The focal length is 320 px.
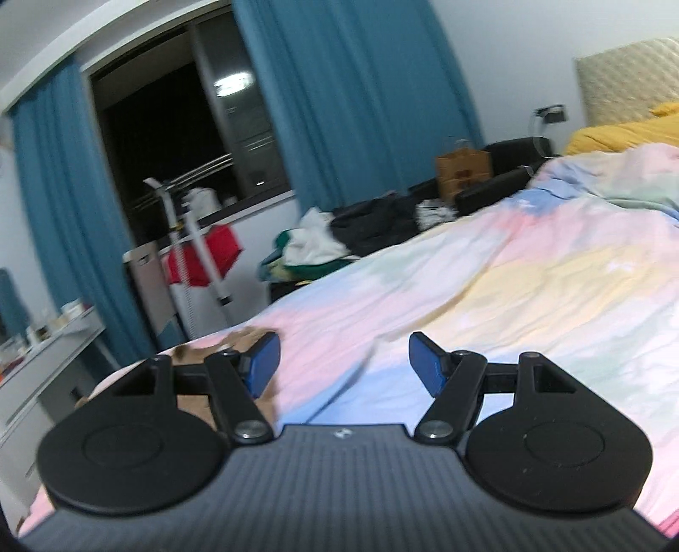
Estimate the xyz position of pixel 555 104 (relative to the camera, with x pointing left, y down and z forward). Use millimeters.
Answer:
(-1055, -816, 1158)

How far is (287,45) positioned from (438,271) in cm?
161.9

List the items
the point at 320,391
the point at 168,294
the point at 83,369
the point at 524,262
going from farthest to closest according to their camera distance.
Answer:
the point at 83,369 → the point at 168,294 → the point at 524,262 → the point at 320,391

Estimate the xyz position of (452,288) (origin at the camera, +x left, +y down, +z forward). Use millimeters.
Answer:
(-191, 37, 537)

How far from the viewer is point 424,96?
1.69 meters

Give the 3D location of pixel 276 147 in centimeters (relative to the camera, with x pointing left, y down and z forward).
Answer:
(43.2, -76.2, 186.1)

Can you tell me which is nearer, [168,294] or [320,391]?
[320,391]

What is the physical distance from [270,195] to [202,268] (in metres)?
0.63

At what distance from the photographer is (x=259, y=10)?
136.7cm

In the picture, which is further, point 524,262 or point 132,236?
point 132,236

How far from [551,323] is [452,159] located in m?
1.45

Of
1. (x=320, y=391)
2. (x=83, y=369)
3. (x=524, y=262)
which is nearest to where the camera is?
(x=320, y=391)

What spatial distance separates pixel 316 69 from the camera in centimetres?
153.8

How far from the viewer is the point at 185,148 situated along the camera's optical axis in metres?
1.84

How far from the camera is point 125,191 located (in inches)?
71.95

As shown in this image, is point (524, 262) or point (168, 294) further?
point (168, 294)

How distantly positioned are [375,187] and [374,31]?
100.9 cm

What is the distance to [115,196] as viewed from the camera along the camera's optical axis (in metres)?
1.69

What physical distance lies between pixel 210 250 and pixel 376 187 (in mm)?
990

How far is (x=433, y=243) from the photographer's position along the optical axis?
0.75 m

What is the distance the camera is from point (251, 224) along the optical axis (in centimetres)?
175.2

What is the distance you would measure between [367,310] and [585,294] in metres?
0.38

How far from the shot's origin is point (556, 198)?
728 millimetres
